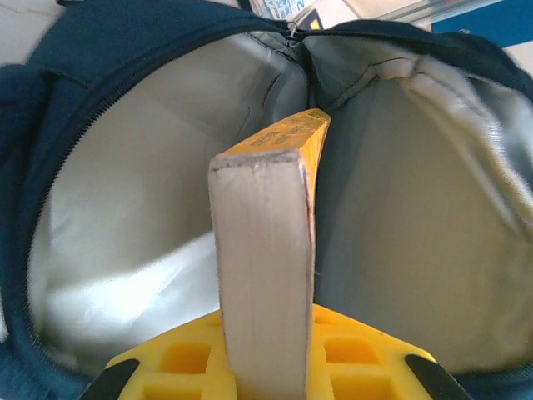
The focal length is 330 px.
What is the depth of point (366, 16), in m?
0.783
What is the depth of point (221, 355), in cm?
6.5
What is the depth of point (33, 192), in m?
0.112
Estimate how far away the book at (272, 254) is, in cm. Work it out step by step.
Actual size ≈ 1.6 cm
Endpoints: (217, 250), (314, 257)
Size in the image = sqrt((314 - 217)^2 + (257 - 250)^2) = 97 px
Distance = focal length * actual size / size in the image = 330 * 1.6 / 97 = 5.4 cm
